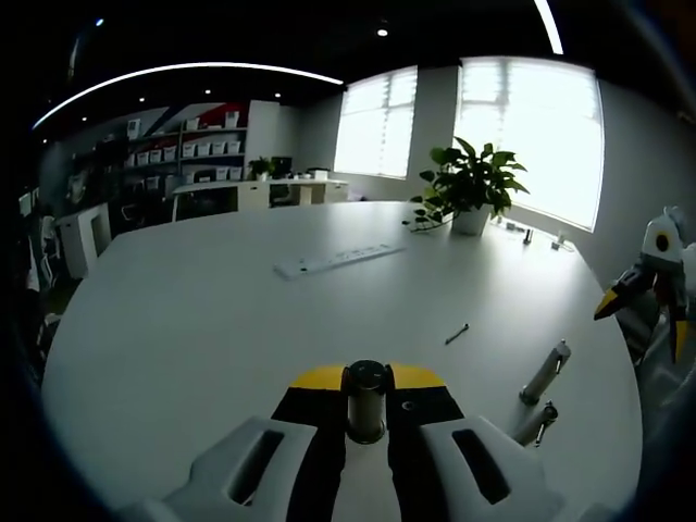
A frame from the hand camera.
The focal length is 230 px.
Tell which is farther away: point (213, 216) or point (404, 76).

Point (404, 76).

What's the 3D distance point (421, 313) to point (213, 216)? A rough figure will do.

~30 inches.

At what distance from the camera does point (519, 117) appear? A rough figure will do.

~65 inches.

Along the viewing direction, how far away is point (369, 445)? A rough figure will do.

~5 inches.

